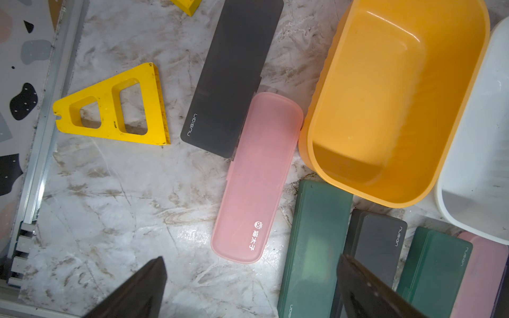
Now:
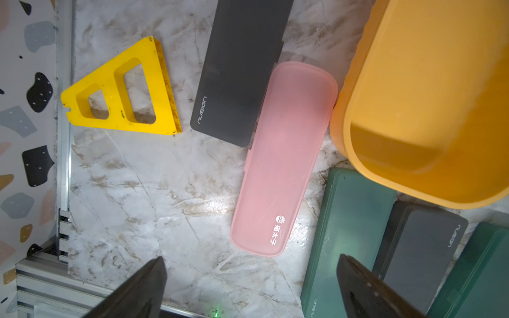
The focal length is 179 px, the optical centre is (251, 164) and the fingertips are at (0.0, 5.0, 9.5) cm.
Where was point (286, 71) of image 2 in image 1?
[263, 99]
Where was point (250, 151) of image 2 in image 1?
[233, 163]
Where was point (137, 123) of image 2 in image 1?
[129, 134]
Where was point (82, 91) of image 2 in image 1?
[77, 102]
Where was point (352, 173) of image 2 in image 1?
[318, 183]
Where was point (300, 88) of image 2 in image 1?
[274, 113]
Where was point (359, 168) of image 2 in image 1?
[322, 175]
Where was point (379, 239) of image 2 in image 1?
[343, 242]
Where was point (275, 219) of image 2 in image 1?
[254, 224]
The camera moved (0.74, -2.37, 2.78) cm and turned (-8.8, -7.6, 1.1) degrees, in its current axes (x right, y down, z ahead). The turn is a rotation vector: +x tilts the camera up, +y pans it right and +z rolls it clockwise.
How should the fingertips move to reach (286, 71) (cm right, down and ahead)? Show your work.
Match in image 1: (263, 99)
Lens distortion: small
Corrected for the turn = (263, 99) rotated by (8.8, 7.6, -1.1) degrees = (287, 64)
Disparity in y = 64 - 71 = -7 px, too small to triangulate
Depth ~ 18.9 cm
Right of the camera ~ 3.7 cm
Down from the camera ~ -9.2 cm
From the fingertips = (right, down, depth) - fingertips = (3.7, -9.2, 18.9) - (0.0, 5.0, 9.5) = (3.7, -14.2, 9.4) cm
Between the fingers? no
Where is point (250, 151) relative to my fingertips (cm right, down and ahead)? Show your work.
Match in image 1: (233, 163)
Lens distortion: small
Corrected for the turn = (233, 163) rotated by (8.8, 7.6, -1.1) degrees = (256, 135)
Disparity in y = 135 - 151 = -16 px
Pixels from centre = 135 - 164 = -29 px
Depth = (focal length * move down - pixels from centre * move ahead) / disparity = (179 * (-2.37) - (-29) * 2.78) / (-16) = (-424.23 - (-80.62)) / (-16) = -343.61 / (-16) = 21.5 cm
Right of the camera = (x - centre x) * depth / focal length = (250 - 251) * 21.5 / 179 = -0.1 cm
Down from the camera = (y - centre y) * depth / focal length = (151 - 164) * 21.5 / 179 = -1.6 cm
From the fingertips = (right, down, depth) - fingertips = (-0.1, -1.6, 21.5) - (0.0, 5.0, 9.5) = (-0.1, -6.6, 12.0) cm
Between the fingers? no
